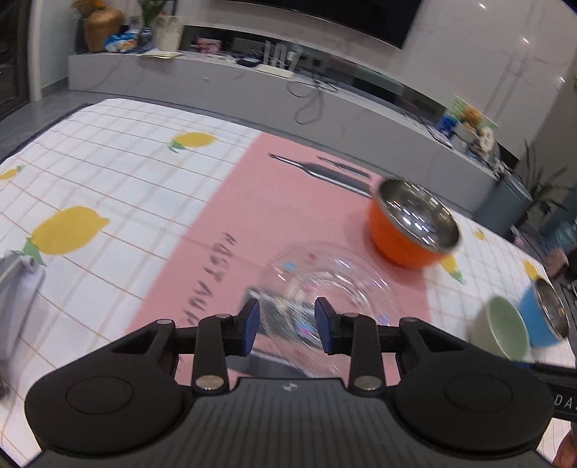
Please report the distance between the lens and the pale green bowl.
26.7 cm, roughly.

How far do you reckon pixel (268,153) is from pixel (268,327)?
Straight line: 29.2 cm.

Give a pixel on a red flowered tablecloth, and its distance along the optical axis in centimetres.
I don't see any red flowered tablecloth in this image.

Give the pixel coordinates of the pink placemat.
(216,216)

